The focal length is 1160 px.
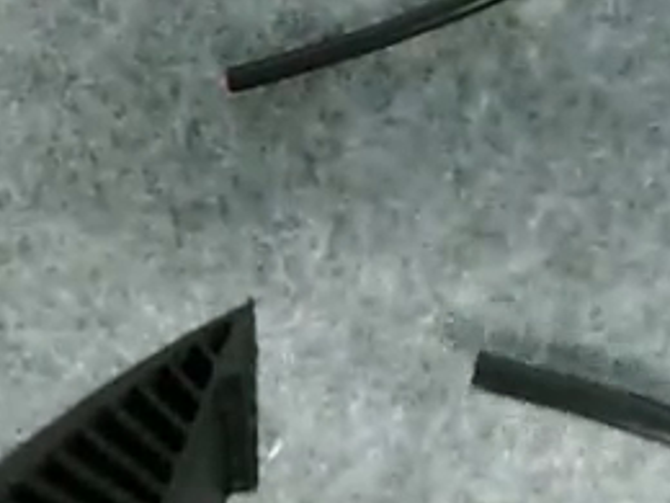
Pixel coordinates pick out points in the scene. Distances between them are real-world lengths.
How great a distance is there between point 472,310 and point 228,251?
3.5 centimetres

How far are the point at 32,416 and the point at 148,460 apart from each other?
0.069 m

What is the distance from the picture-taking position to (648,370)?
0.157 m

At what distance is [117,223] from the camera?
0.549 ft

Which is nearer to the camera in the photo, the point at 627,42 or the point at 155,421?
the point at 155,421

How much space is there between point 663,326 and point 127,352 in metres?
0.075

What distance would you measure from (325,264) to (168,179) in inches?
1.01

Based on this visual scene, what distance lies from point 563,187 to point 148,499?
76mm

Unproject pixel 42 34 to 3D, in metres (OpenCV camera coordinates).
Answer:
(-0.042, -0.031, 0.167)

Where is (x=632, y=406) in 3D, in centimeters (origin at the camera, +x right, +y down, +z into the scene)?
(3.9, 2.0, 15.7)

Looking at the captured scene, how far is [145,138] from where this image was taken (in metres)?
0.166

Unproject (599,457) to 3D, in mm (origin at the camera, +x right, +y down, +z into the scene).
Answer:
(35, 28, 159)

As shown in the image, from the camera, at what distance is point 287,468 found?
16.6 cm

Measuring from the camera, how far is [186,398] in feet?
0.386

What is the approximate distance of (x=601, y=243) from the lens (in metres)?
0.156

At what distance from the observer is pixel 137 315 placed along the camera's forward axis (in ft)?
0.551

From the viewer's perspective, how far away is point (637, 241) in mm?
155

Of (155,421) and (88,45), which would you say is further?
(88,45)

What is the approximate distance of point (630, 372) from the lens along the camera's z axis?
0.516 ft
